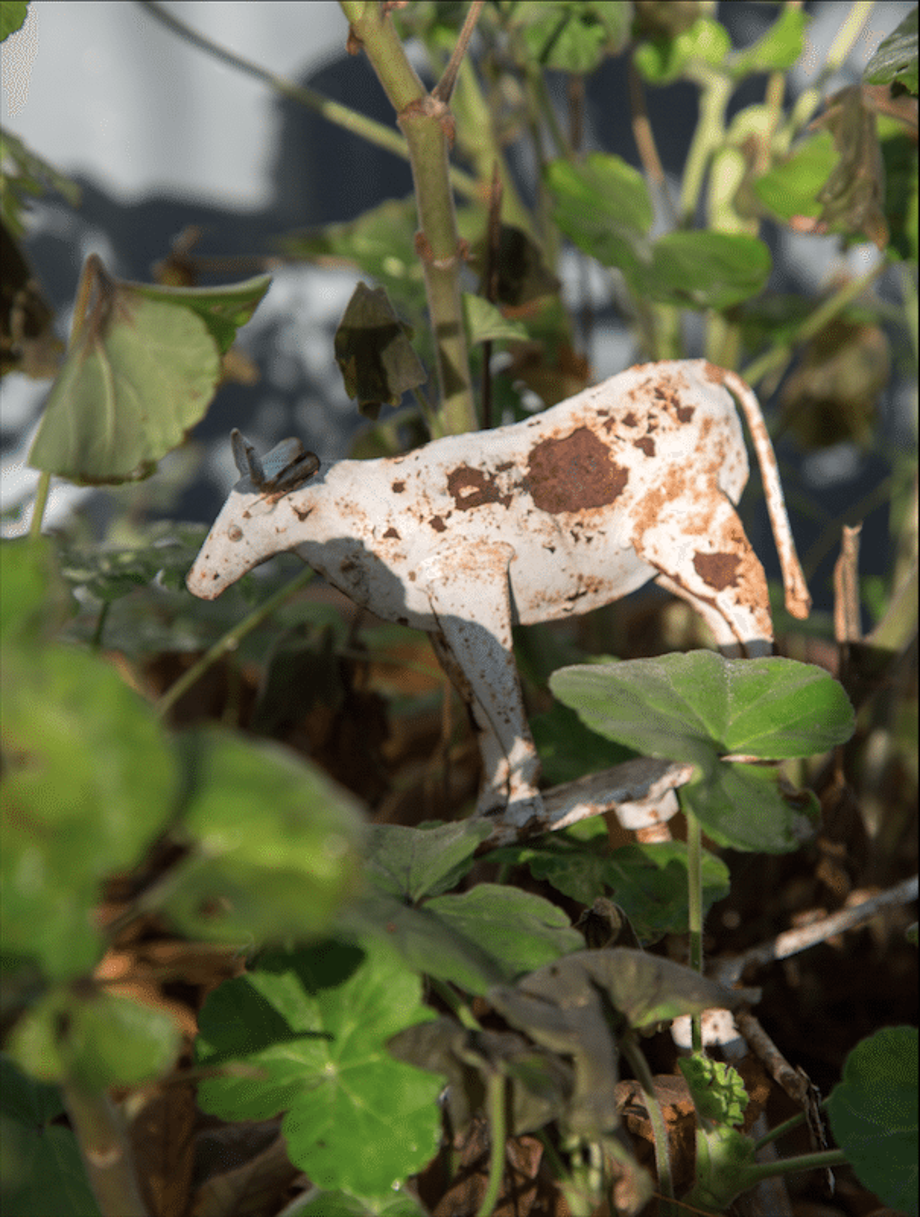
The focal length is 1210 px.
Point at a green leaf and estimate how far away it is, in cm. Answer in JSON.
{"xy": [709, 706], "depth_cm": 30.6}
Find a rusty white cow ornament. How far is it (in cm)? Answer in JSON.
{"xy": [529, 534], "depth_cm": 35.9}
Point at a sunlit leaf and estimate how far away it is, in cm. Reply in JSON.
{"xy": [327, 1064], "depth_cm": 27.2}
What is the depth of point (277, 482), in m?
0.35
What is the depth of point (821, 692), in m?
0.31
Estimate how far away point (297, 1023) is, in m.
0.28
